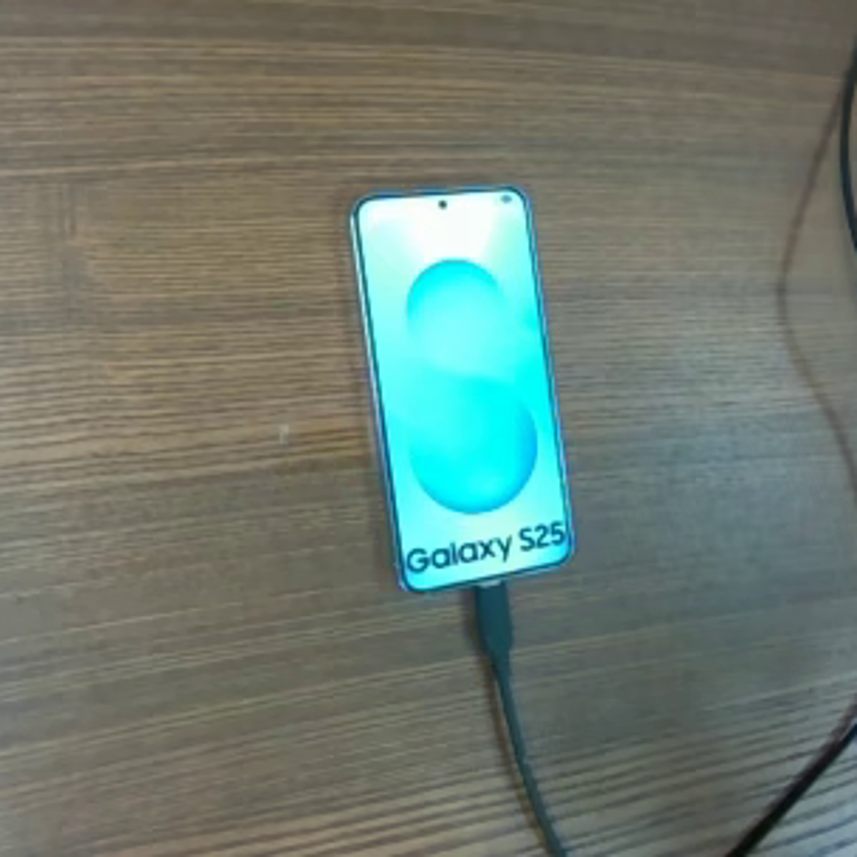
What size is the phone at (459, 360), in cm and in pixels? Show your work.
Real size: about 14.4 cm
Endpoints: (436, 193), (489, 577)
Size in pixels = sqrt((489 - 436)^2 + (577 - 193)^2) = 388 px
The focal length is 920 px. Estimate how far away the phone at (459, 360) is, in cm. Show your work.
Distance from the camera = focal length * real size / size in pixels = 920 * 14.4 / 388 = 34.1 cm
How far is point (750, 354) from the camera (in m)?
0.40
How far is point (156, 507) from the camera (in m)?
0.31
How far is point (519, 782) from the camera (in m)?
0.35
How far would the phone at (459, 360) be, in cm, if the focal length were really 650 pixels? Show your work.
Distance from the camera = focal length * real size / size in pixels = 650 * 14.4 / 388 = 24.1 cm
